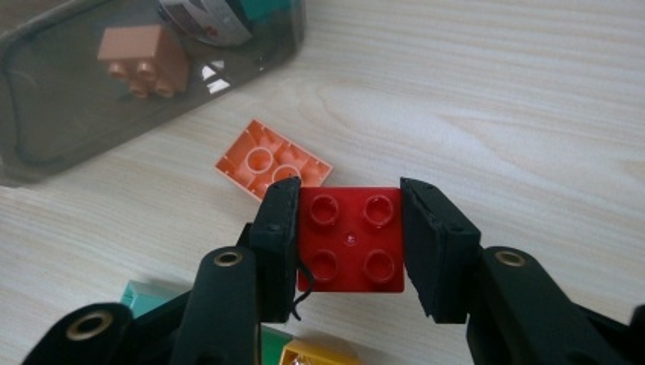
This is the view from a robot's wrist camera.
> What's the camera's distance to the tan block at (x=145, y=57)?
About 16.3 cm.
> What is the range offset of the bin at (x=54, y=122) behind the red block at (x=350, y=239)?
About 10.0 cm.
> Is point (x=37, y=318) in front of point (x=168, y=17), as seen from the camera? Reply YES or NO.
YES.
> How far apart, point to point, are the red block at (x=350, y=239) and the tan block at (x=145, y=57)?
About 14.0 cm.
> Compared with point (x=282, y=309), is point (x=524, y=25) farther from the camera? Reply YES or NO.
YES.
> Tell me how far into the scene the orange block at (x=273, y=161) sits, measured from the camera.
About 15.4 cm.
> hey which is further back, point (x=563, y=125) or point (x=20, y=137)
Point (x=20, y=137).
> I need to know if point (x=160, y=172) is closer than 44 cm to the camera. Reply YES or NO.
YES.
